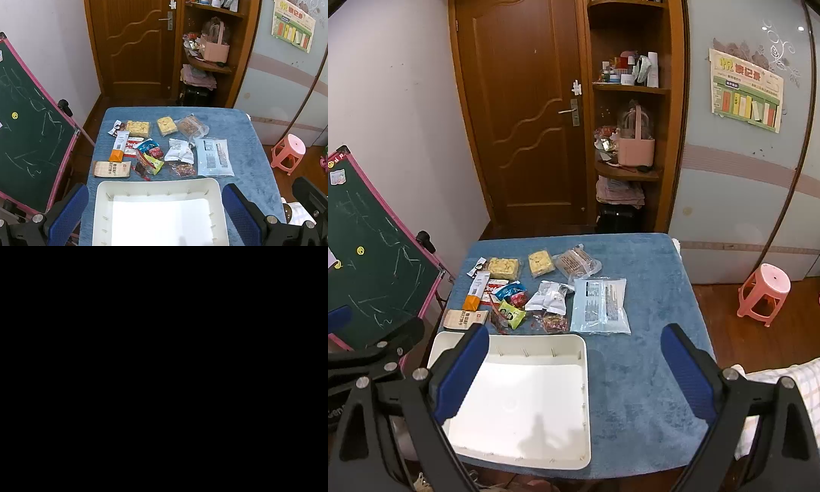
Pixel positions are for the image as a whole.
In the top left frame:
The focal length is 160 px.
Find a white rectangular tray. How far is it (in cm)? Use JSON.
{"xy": [102, 223], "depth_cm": 37.0}
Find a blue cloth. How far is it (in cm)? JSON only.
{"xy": [247, 161], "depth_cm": 51.8}
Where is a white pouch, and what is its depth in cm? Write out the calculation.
Location: (179, 152)
Opposite edges: (168, 150), (192, 152)
Span in pixels = sqrt((192 - 168)^2 + (152 - 150)^2) = 24 px
Physical span ≈ 7.8 cm
Distance = focal length * physical span / span in pixels = 160 * 7.8 / 24 = 52.0 cm
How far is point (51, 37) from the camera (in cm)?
75.2
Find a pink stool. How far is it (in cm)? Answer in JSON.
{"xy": [289, 154], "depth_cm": 103.4}
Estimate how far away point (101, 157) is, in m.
0.54
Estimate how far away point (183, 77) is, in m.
1.31
